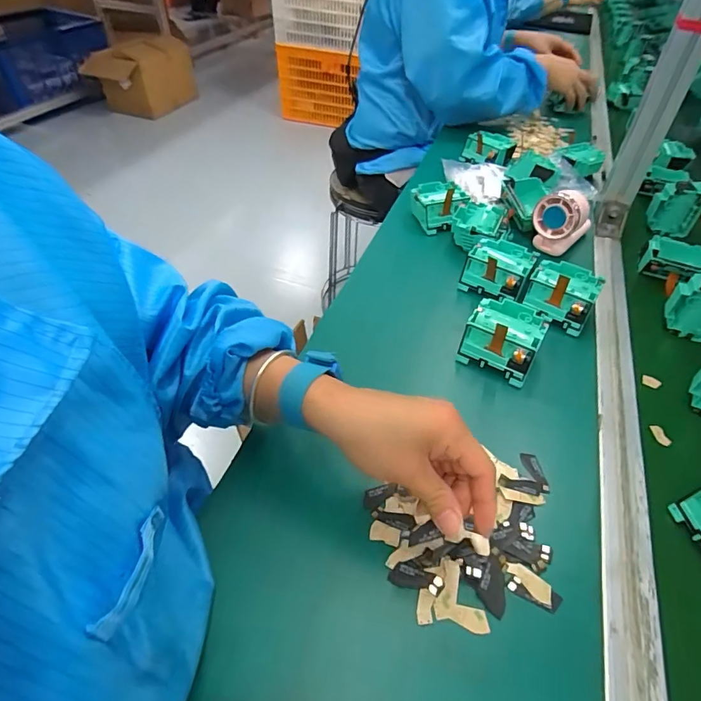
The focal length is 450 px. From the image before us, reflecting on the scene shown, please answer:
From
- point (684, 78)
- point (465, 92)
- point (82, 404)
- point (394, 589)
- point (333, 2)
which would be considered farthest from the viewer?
point (333, 2)

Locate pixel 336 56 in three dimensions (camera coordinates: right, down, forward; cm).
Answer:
(-6.3, -154.4, 228.7)

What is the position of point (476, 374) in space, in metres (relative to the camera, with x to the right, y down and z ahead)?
(0.135, 0.023, 0.469)

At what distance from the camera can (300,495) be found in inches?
14.91

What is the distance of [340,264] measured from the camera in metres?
1.440

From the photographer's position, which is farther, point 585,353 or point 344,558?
point 585,353

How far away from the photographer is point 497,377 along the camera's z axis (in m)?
0.456

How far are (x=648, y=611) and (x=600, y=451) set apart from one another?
124mm

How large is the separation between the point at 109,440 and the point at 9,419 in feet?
0.178

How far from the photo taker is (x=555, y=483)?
1.248 ft

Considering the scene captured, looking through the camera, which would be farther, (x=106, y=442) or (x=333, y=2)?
(x=333, y=2)

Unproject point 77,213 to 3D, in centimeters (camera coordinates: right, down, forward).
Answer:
(-13.5, -7.0, 23.4)

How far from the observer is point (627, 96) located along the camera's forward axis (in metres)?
0.975

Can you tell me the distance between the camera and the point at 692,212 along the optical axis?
0.621 m

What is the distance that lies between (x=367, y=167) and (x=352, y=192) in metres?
0.171

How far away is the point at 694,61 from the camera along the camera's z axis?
495 millimetres

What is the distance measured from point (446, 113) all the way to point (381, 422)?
32.08 inches

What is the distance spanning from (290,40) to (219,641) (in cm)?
274.9

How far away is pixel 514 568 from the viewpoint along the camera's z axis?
0.332 meters

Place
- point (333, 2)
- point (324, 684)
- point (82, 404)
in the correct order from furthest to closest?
point (333, 2)
point (324, 684)
point (82, 404)

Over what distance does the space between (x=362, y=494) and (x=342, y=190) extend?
98.7cm

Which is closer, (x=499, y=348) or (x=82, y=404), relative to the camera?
(x=82, y=404)

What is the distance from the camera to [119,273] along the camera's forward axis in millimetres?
256
